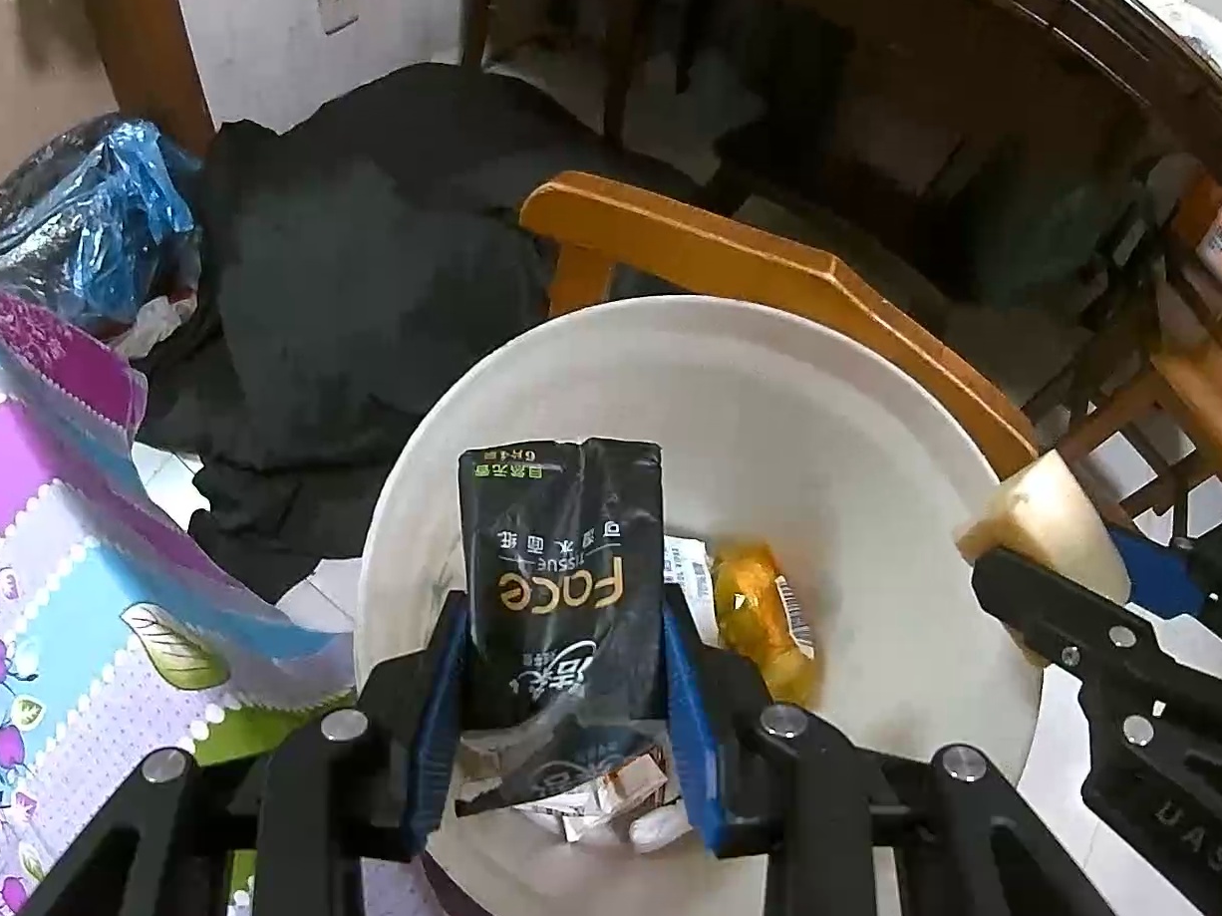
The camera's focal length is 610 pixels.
Question: Which sits closer to the camera, the black tissue packet at 562,534 or the white bucket at 795,440, in this frame? Tell me briefly.
Answer: The black tissue packet is nearer.

Question: How broad is the black tissue packet at 562,534 (mm)? Tell me briefly.
Answer: Around 33 mm, I'd say.

Question: need distance the white bucket at 795,440 to the black tissue packet at 562,534
[mm] Tell me briefly.
Answer: Close to 194 mm.

